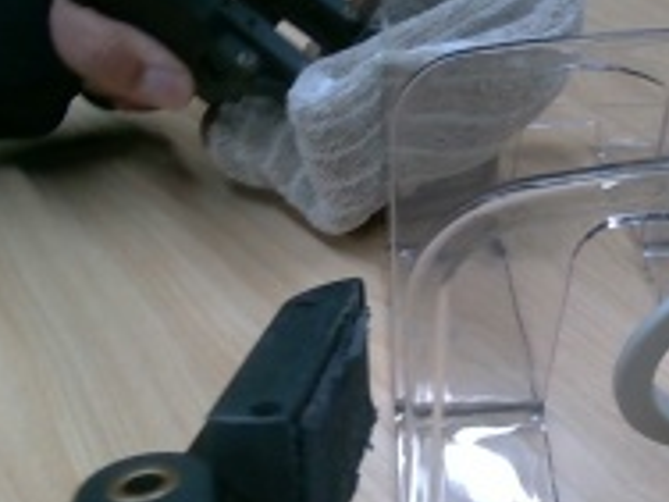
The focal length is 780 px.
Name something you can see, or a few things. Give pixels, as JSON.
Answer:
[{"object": "towel", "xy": [446, 26]}]

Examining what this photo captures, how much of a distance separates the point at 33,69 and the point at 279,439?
26.7 centimetres

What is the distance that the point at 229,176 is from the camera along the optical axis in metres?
0.32

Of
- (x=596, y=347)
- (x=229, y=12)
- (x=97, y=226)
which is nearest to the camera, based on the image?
(x=596, y=347)

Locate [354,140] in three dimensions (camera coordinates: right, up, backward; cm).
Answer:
(0.8, 3.8, -27.1)

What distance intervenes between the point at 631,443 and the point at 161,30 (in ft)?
0.67

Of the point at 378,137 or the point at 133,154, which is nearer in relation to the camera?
the point at 378,137

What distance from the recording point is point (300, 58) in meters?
0.28

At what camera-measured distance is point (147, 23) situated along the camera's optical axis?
10.86 inches

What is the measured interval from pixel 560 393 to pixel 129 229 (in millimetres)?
182

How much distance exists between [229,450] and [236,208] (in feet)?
0.87

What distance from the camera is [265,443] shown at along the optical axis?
0.07 meters

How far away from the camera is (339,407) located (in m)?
0.08

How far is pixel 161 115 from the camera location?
1.289 feet

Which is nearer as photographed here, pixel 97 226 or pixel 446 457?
pixel 446 457

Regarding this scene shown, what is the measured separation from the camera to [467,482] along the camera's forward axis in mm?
224

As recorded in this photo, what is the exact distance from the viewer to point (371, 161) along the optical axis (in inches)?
10.90

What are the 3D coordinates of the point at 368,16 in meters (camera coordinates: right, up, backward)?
(0.014, 0.090, -0.303)
